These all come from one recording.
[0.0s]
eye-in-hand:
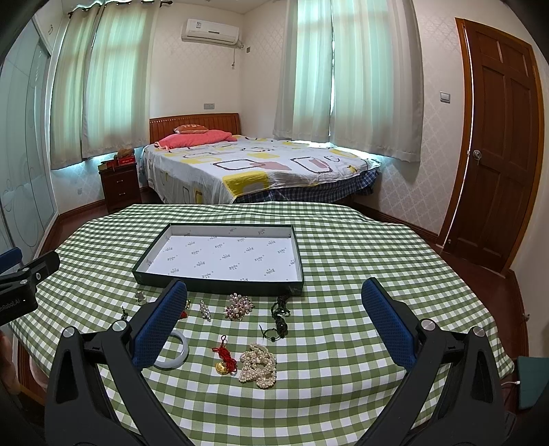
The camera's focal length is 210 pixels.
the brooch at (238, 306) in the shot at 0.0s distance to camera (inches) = 12.7
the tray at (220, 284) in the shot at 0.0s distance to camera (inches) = 13.6
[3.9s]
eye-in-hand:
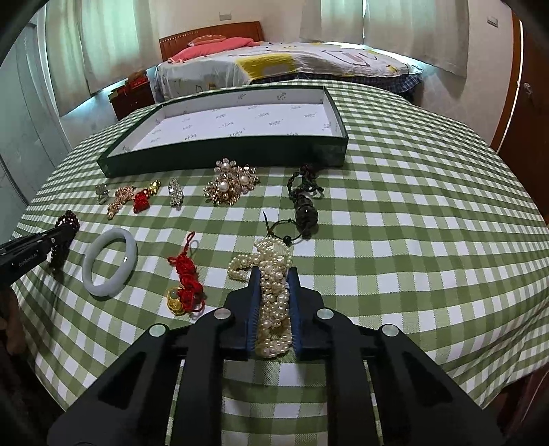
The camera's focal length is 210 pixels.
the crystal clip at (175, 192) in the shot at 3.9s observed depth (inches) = 7.4
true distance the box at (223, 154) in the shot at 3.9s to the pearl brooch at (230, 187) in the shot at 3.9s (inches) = 1.8
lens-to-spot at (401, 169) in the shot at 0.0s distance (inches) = 60.7
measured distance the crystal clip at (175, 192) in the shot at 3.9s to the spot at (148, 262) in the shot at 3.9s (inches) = 2.9
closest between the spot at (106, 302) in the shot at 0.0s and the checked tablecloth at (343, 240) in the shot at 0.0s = spot at (106, 302) in the shot at 0.0s
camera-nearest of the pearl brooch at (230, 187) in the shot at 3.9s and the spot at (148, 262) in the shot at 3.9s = spot at (148, 262) in the shot at 3.9s
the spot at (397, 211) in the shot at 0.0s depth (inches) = 66.2
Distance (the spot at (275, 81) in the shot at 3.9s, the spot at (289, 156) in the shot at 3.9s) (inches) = 23.8
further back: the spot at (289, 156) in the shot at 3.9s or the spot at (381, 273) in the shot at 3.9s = spot at (289, 156) in the shot at 3.9s
